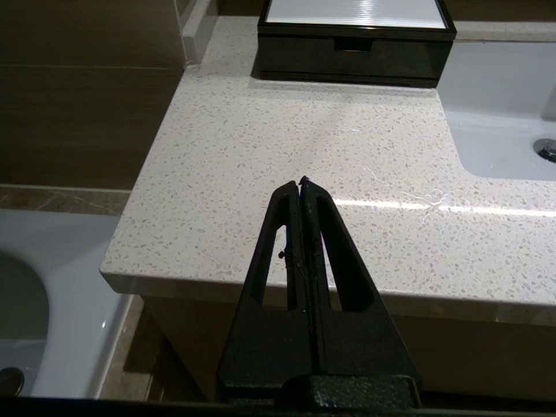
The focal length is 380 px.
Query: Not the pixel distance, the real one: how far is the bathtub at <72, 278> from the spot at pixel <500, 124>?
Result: Around 72.0 centimetres.
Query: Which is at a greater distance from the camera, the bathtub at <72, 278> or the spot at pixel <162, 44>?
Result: The bathtub at <72, 278> is the more distant one.
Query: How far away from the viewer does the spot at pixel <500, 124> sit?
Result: Close to 62.6 centimetres.
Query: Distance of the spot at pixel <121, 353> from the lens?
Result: Depth: 51.0 centimetres.
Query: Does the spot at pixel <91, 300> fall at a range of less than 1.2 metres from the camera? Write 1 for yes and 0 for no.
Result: 1
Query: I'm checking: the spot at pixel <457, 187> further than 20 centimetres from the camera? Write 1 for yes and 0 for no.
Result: 1
